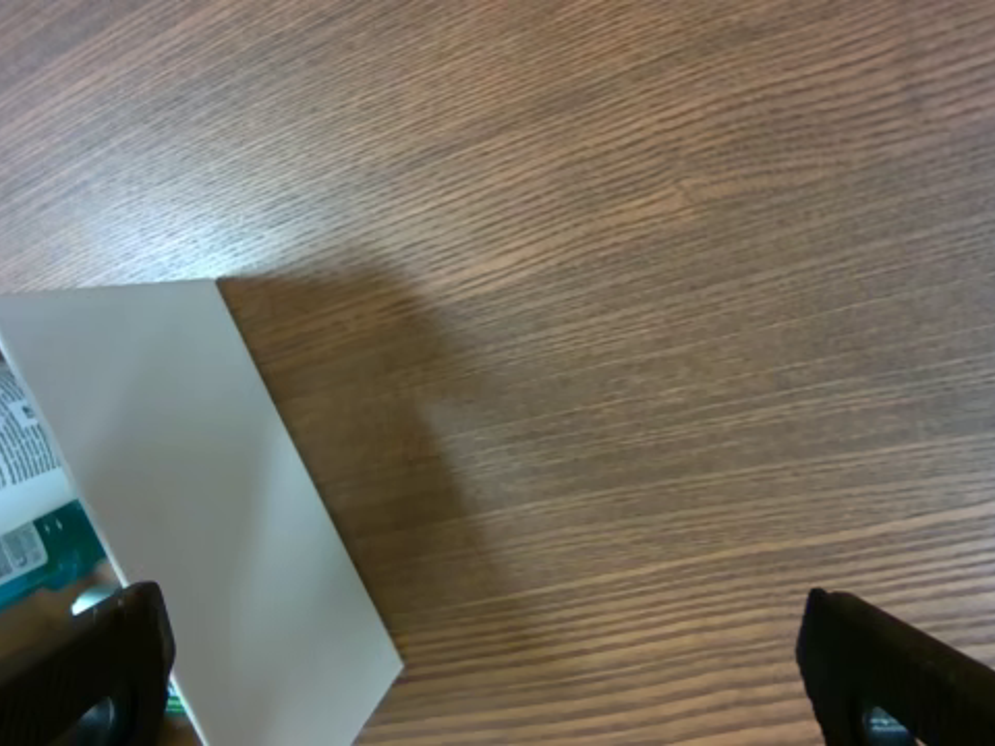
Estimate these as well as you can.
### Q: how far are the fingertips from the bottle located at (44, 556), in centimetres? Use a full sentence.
The gap between the jaw tips and the bottle located at (44, 556) is about 26.4 centimetres.

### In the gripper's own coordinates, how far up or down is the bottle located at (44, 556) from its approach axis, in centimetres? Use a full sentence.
The gripper's vertical error to the bottle located at (44, 556), expressed in its own frame, is 11.2 centimetres down.

